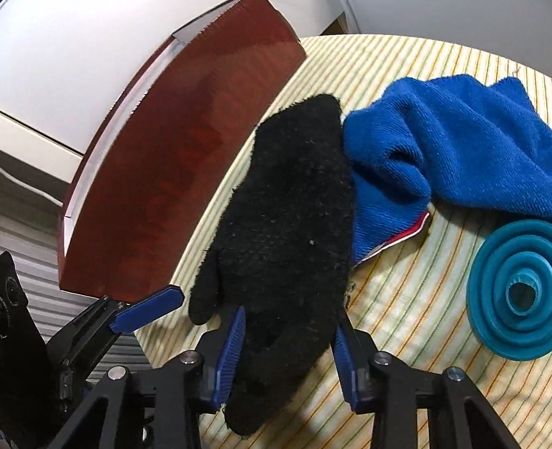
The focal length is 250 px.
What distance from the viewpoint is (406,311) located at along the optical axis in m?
0.11

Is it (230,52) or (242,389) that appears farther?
(230,52)

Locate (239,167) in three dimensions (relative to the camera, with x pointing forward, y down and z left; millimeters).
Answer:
(213, -50, 32)

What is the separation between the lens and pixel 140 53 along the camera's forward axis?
0.25m

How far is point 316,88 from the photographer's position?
0.20m

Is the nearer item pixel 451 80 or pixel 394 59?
pixel 451 80

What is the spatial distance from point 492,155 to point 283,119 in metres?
0.12

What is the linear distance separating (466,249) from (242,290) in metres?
0.12

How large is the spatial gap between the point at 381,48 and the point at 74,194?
0.40 meters

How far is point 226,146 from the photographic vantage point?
211 millimetres

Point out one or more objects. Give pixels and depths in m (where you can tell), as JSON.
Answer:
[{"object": "funnel", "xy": [527, 288]}, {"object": "blue towel", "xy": [466, 147], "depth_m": 0.090}]

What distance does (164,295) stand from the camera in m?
0.15

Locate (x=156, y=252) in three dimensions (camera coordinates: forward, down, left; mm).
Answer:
(195, 22, 102)

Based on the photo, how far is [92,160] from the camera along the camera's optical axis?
0.26 m

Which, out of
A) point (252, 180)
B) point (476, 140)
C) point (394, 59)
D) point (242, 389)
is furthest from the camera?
point (394, 59)

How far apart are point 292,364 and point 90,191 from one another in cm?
16.5

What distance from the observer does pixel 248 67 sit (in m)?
0.19

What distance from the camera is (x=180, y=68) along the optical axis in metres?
0.15
